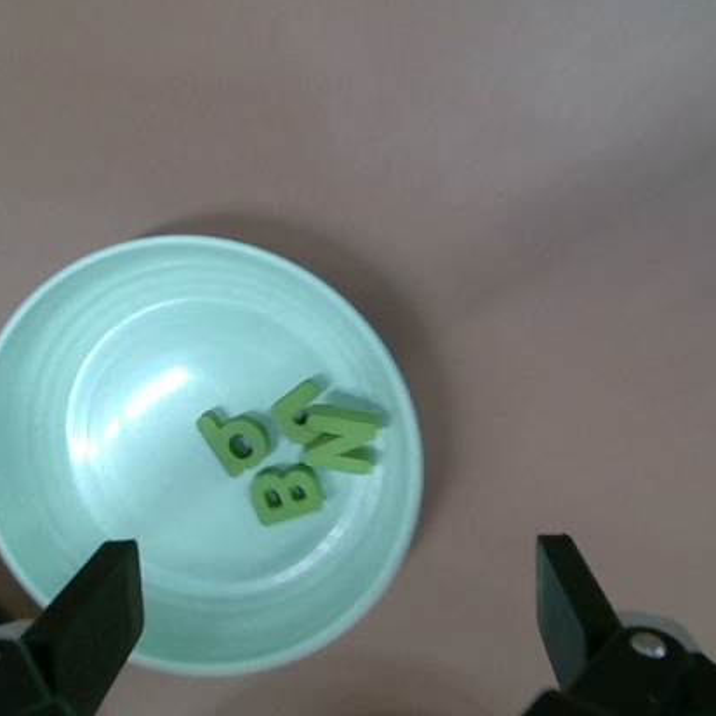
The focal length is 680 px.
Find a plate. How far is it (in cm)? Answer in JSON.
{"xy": [160, 332], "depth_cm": 30.5}
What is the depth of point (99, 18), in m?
0.291
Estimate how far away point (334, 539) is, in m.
0.309
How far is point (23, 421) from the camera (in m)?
0.306
